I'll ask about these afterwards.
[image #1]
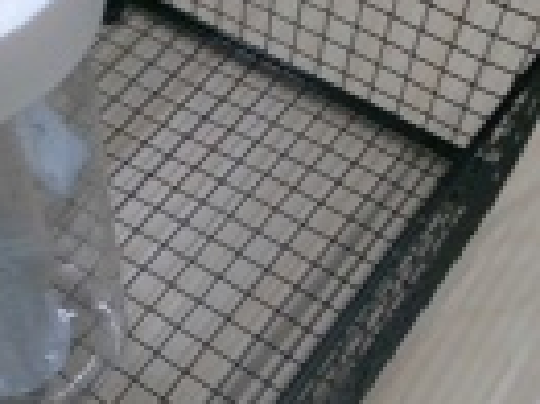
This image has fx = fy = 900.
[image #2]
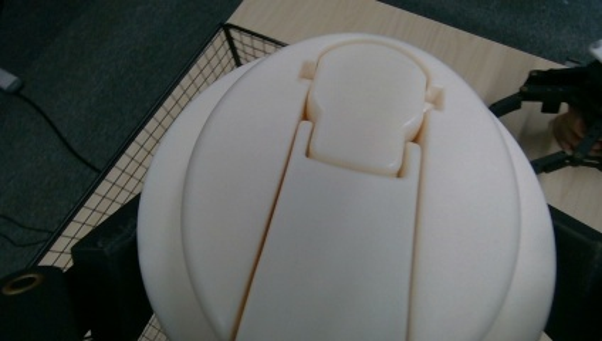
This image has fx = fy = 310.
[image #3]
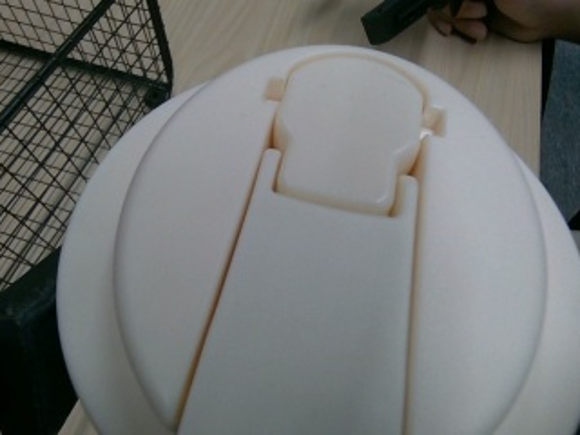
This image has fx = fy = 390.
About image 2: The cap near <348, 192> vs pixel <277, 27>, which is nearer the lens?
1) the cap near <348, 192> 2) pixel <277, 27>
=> 1) the cap near <348, 192>
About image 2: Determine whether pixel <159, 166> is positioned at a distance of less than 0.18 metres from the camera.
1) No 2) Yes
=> 2) Yes
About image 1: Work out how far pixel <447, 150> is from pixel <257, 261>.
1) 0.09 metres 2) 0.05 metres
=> 1) 0.09 metres
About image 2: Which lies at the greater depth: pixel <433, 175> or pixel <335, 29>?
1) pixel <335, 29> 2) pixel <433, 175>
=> 1) pixel <335, 29>
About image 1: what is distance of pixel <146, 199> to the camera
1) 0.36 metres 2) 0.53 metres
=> 1) 0.36 metres
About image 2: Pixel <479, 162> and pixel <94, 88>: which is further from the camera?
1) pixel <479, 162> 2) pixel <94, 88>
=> 2) pixel <94, 88>
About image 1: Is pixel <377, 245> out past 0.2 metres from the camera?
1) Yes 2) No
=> 1) Yes
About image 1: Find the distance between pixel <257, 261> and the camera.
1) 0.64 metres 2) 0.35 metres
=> 2) 0.35 metres
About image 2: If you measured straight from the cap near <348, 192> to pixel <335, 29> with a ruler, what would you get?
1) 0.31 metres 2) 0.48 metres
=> 2) 0.48 metres
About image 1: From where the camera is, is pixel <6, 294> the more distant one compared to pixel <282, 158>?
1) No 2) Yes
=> 1) No
